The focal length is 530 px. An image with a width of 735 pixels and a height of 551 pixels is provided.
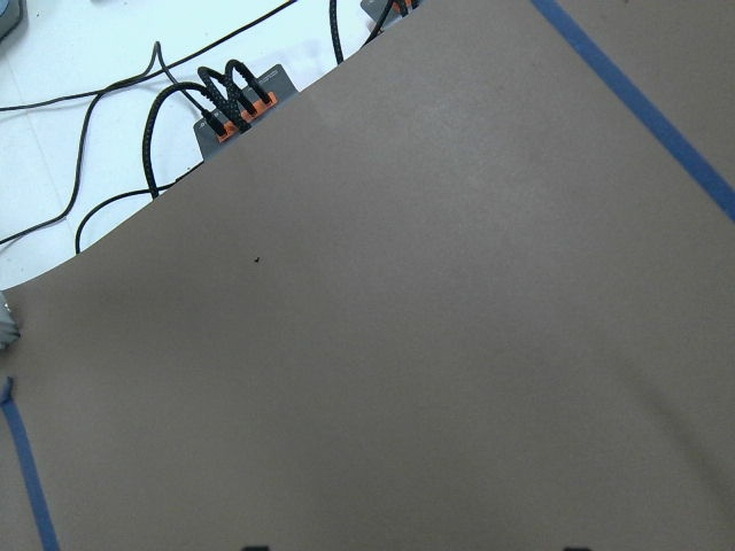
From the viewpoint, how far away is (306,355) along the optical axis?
291mm

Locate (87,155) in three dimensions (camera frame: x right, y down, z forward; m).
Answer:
(-0.270, -0.114, 0.510)

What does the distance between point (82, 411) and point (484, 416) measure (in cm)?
23.6

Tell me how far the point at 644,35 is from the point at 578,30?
3.5cm

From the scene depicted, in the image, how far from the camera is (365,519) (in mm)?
259

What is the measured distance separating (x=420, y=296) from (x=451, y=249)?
0.100 ft

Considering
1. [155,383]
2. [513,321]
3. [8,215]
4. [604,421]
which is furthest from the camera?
[8,215]

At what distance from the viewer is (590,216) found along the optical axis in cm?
27.2

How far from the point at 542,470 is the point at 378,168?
7.19 inches

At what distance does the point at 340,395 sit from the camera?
0.917ft

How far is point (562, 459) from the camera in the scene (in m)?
0.246

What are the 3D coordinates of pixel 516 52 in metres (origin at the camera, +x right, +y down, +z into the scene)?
(0.085, -0.129, 0.308)

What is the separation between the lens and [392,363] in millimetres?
278

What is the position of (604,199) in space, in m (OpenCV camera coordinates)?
(0.121, -0.038, 0.272)

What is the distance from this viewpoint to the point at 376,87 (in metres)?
0.327

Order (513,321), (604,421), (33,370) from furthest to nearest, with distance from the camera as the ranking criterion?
(33,370), (513,321), (604,421)

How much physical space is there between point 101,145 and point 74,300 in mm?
228

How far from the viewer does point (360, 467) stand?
267mm

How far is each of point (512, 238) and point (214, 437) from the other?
0.194m

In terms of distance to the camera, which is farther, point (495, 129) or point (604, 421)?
point (495, 129)

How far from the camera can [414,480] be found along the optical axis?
259 millimetres

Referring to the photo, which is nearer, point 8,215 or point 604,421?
point 604,421

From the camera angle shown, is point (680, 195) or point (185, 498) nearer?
point (680, 195)
